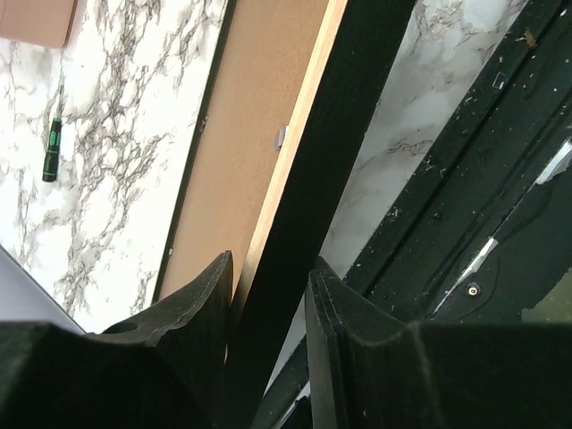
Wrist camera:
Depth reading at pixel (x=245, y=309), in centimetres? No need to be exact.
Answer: Looks like 12 cm.
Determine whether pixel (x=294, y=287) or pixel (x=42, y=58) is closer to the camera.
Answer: Pixel (x=294, y=287) is closest.
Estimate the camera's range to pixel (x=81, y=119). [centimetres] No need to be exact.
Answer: Estimated at 51 cm.
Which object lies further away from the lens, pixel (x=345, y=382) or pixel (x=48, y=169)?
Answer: Farther: pixel (x=48, y=169)
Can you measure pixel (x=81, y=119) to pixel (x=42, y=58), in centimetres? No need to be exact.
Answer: Roughly 12 cm.
